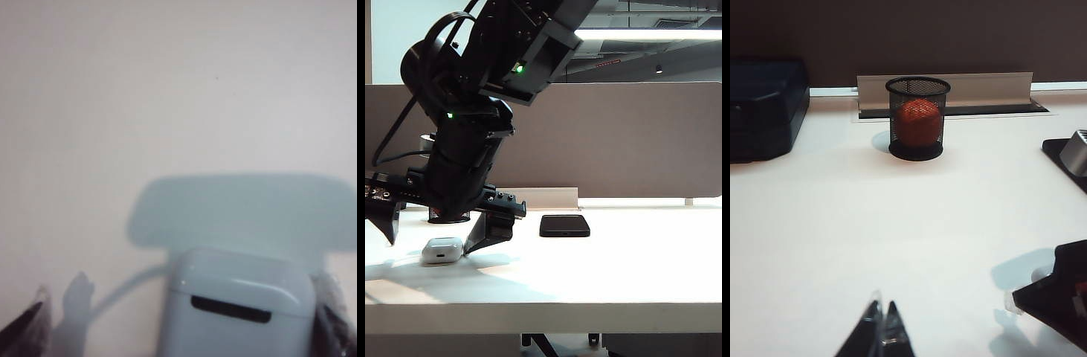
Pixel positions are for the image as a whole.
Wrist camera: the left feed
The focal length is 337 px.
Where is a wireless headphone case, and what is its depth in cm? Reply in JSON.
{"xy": [238, 308], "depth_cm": 9.1}
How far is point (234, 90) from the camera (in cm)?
13.4
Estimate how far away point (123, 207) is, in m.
0.13
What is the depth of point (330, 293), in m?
0.11
